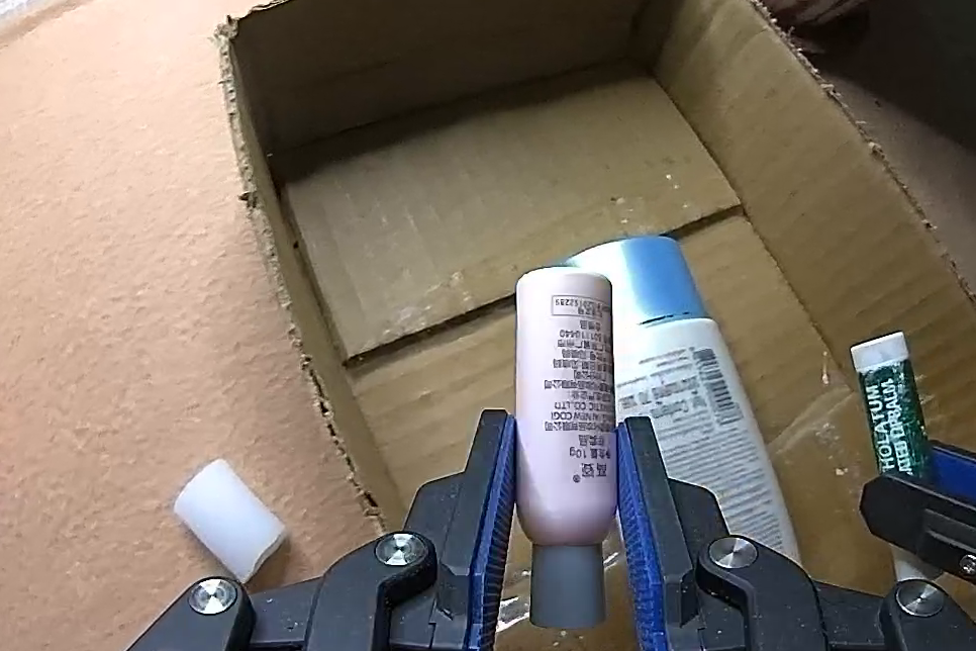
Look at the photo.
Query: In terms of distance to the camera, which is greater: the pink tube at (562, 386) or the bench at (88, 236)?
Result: The bench, by depth.
